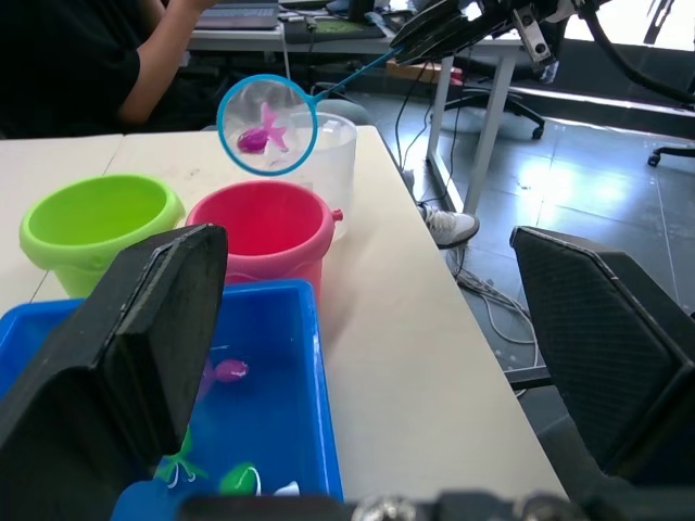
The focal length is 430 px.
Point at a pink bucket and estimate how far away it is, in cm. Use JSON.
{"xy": [278, 225], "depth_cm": 37.3}
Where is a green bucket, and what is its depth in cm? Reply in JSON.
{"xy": [78, 228], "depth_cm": 36.3}
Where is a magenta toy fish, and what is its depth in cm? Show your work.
Position in the image: (252, 141)
Edge pixels: (254, 128), (286, 150)
Size in the image = √((286 − 254)² + (150 − 128)²) = 39 px
Actual size ≈ 3.1 cm
Distance from the camera = focal length × actual size ÷ size in the image = 430 × 3.1 ÷ 39 = 34.2 cm
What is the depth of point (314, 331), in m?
0.263
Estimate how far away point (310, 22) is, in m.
1.136
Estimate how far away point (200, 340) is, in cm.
8.1
